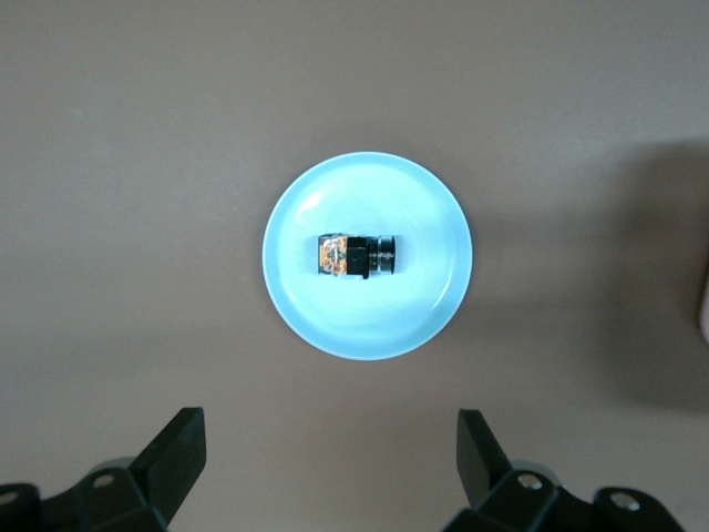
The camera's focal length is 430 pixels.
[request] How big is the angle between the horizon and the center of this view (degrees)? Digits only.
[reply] 82
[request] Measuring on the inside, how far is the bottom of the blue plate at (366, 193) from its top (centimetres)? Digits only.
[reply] 1.1
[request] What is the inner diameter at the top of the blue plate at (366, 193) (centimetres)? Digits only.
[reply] 17.5
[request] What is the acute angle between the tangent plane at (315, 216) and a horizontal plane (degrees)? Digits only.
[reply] 4
